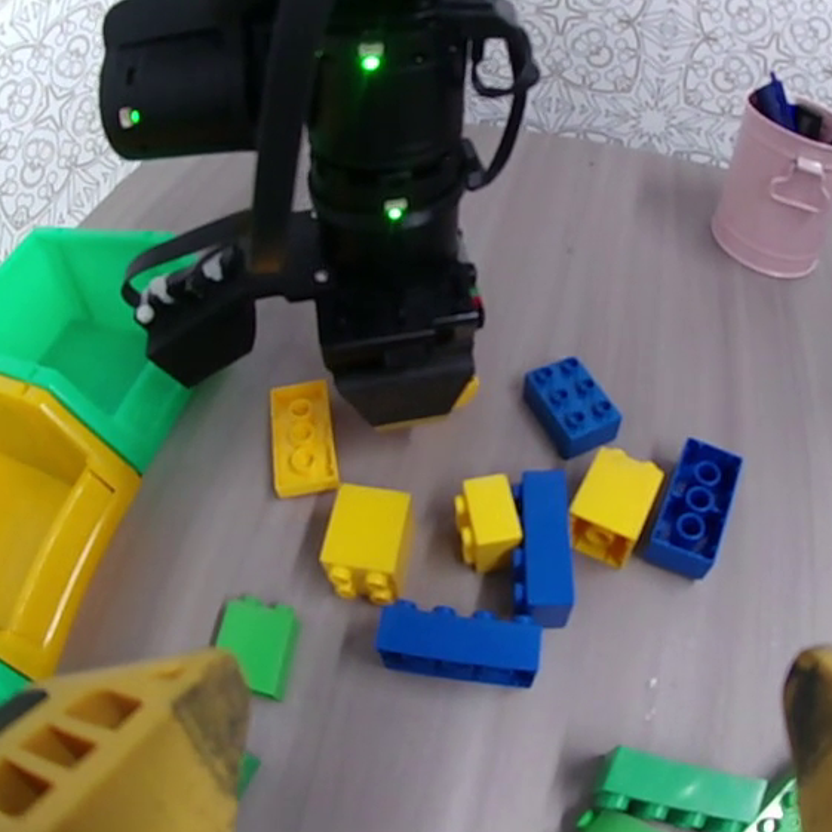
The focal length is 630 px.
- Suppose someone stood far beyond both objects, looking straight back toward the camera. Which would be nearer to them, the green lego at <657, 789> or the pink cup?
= the pink cup
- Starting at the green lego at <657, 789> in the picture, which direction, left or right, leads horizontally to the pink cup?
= right
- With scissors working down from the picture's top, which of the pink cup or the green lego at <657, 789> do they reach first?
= the pink cup
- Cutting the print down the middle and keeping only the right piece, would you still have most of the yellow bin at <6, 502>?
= no
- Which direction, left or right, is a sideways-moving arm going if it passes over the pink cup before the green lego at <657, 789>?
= left
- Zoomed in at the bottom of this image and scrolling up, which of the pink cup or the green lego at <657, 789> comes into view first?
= the green lego
